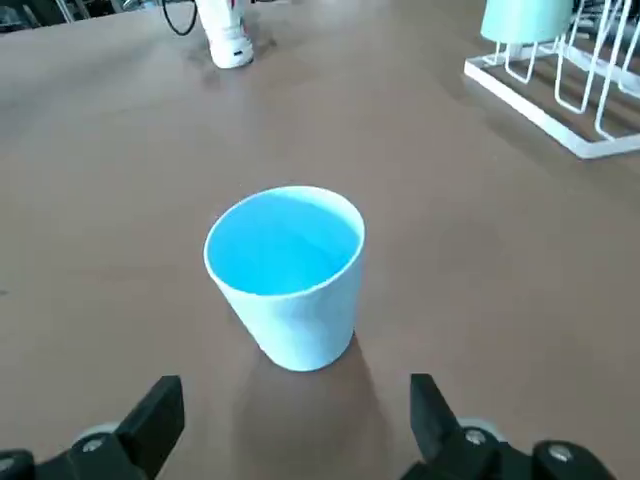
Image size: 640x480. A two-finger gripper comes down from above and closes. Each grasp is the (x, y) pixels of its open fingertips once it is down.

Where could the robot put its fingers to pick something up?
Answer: [[208, 295], [374, 252]]

